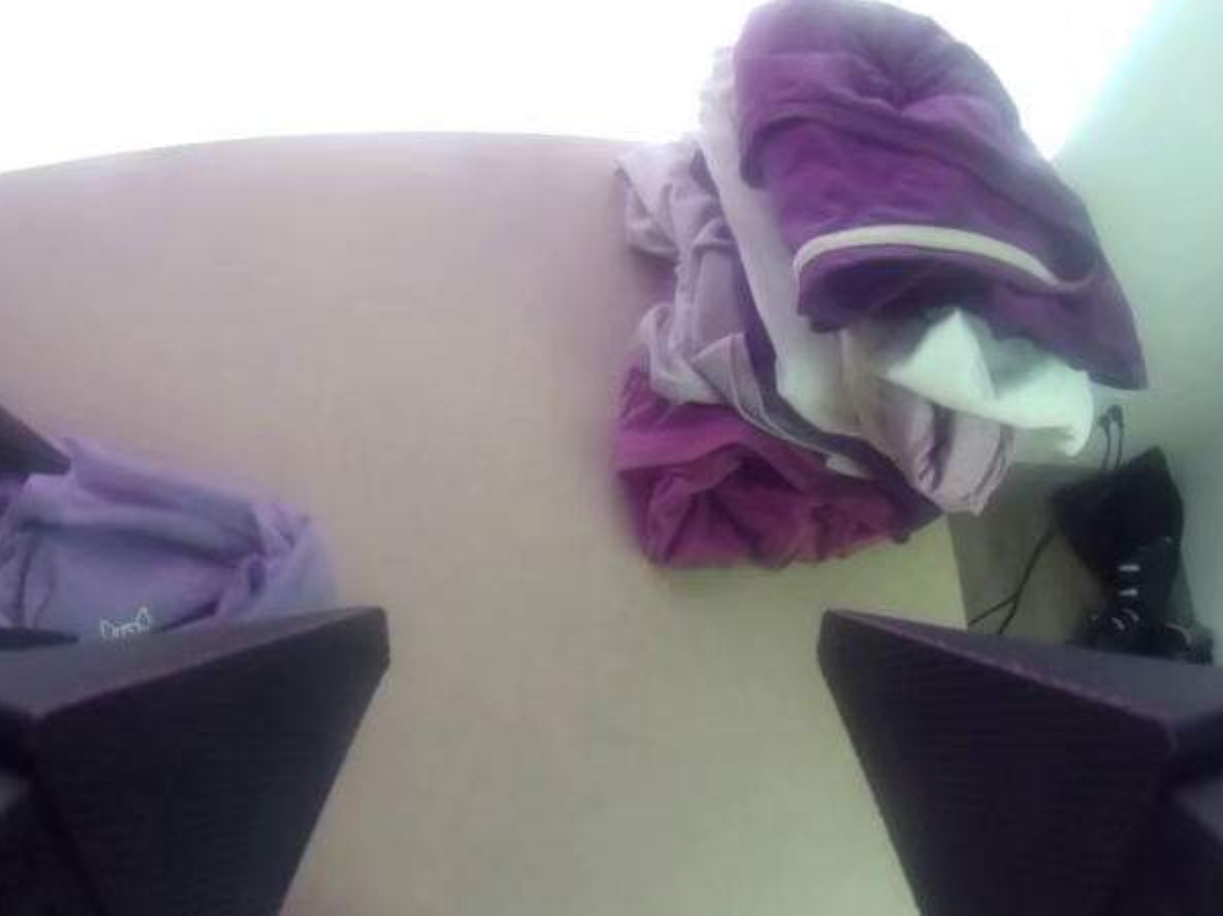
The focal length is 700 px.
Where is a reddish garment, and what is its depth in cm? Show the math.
Position in the image: (741, 499)
Edge pixels: (615, 452), (850, 553)
Size in the image = sqrt((850 - 615)^2 + (553 - 452)^2) = 256 px
Real size: about 14.2 cm
Distance = focal length * real size / size in the image = 700 * 14.2 / 256 = 38.8 cm
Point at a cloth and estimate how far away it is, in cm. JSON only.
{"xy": [931, 219], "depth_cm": 26.5}
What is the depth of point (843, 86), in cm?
30.5
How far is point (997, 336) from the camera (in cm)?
27.5
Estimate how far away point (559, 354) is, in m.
0.438
